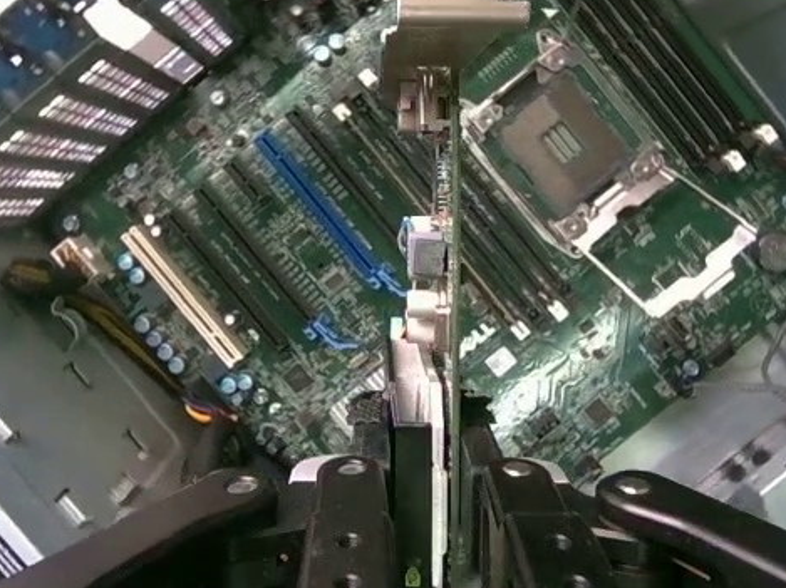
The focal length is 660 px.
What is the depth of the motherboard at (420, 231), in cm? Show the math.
True size ≈ 30.7 cm
Opposite edges: (223, 397), (681, 14)
Size in the image = √((681 − 223)² + (397 − 14)²) = 597 px
Distance from the camera = focal length × true size / size in the image = 660 × 30.7 / 597 = 33.9 cm
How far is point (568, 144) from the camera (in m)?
0.338
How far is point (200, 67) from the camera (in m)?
0.326
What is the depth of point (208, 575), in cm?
9.2
